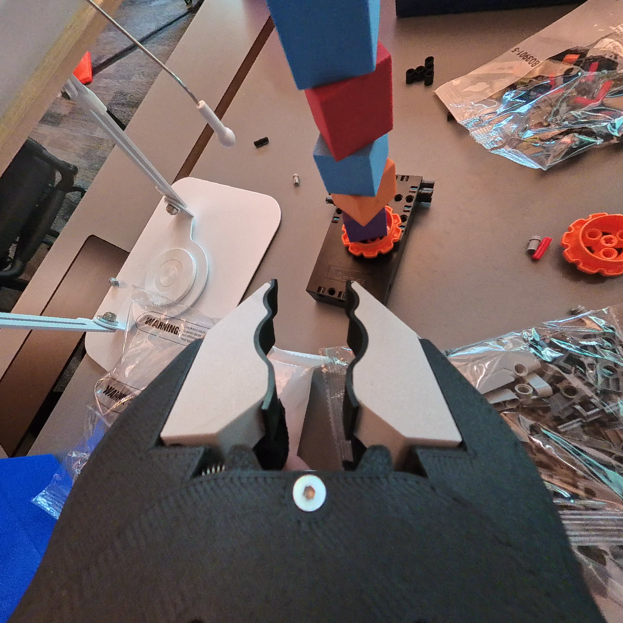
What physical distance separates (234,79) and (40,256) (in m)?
2.11

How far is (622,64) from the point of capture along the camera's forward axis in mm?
179

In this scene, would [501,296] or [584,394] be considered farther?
[501,296]

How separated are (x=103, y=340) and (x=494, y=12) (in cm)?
48.8

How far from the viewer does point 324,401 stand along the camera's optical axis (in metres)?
0.19

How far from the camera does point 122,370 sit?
0.21 m

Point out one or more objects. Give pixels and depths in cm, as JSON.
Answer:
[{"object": "leaning block tower", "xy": [350, 135], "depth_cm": 9.7}, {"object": "orange gear", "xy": [372, 249], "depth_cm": 17.5}, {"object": "grey table", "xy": [472, 209], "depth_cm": 19.5}]

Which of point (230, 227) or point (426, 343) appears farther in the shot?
point (230, 227)

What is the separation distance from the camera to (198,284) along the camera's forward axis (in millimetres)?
250

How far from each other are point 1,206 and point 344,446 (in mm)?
1336

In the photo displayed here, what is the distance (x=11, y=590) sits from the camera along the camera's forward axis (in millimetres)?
150

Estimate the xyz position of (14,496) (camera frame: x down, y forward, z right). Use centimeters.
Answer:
(14.3, 20.2, -23.0)

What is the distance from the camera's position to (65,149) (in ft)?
6.56

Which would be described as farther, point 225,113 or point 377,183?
point 225,113

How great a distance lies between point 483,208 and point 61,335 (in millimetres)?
447

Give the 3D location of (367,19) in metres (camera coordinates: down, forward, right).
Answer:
(-0.076, 0.068, 0.015)

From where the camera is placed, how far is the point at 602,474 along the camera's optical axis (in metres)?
0.12

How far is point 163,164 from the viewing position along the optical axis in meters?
0.33
